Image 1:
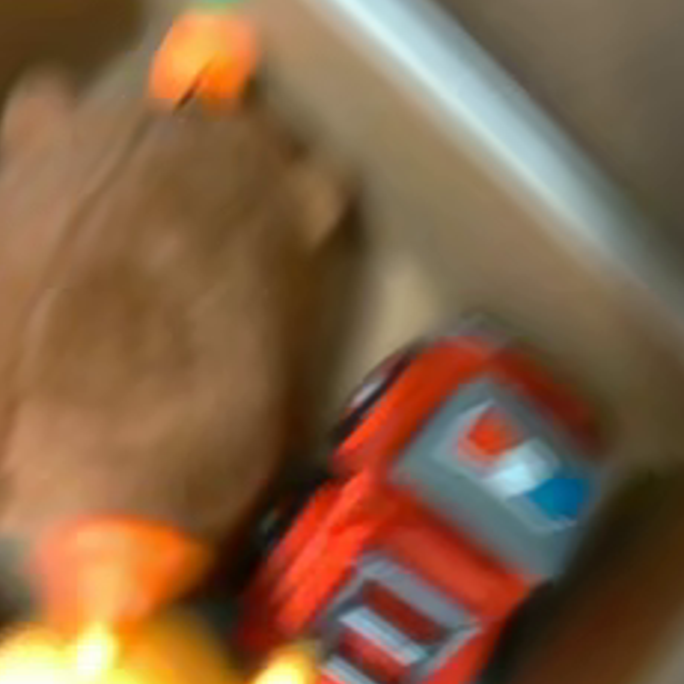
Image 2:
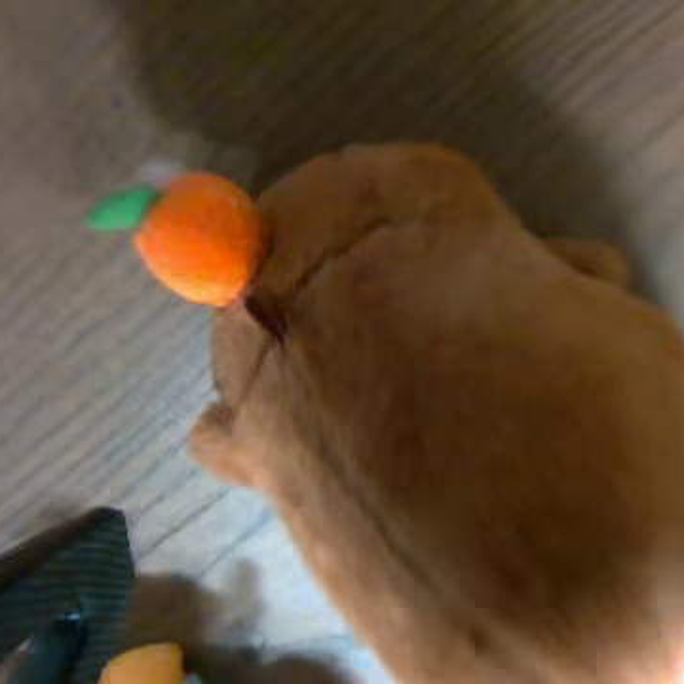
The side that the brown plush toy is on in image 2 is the right.
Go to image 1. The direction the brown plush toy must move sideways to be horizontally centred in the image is right.
